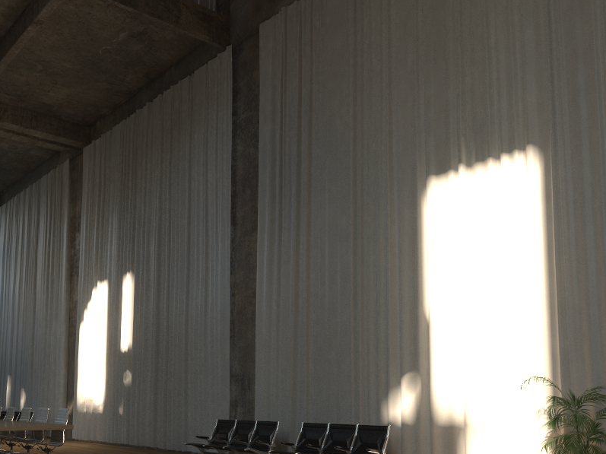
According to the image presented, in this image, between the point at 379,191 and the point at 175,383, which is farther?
the point at 175,383

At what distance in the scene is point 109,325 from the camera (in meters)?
17.5

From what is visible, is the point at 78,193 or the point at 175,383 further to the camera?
the point at 78,193

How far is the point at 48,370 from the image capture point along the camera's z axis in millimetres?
20270

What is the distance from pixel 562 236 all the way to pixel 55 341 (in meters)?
16.4

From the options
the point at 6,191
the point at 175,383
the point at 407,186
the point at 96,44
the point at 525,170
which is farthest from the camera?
the point at 6,191

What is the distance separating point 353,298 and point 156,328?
255 inches

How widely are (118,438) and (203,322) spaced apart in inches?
188

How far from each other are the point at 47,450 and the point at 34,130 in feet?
37.5

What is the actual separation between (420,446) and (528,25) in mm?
5854

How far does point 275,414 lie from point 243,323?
222 cm

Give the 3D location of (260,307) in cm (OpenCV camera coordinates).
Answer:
(-81, 153, 1265)

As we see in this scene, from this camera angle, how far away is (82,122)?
20354mm

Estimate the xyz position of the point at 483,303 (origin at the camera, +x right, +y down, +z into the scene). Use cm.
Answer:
(242, 102, 898)

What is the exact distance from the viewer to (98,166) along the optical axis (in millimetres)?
19417

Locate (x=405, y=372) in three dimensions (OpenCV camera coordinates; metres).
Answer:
(1.52, 2.13, 9.69)

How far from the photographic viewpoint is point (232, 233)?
1408 centimetres

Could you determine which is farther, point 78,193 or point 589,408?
point 78,193

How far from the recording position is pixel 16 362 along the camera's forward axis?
2265cm

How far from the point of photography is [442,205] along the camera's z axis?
9.83 metres

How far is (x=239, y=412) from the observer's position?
12.9 m

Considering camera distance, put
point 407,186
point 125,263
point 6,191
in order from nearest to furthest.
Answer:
1. point 407,186
2. point 125,263
3. point 6,191

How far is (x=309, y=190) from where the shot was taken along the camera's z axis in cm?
1212
